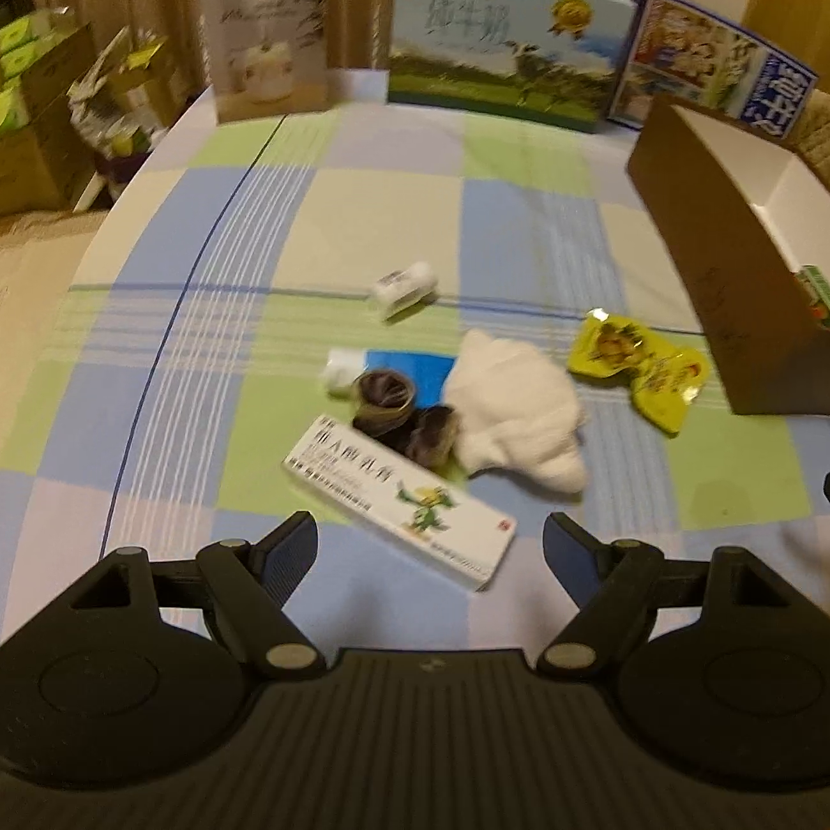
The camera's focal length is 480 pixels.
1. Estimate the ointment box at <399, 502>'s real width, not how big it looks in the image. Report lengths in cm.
3.8
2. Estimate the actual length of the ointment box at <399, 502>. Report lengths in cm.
12.7
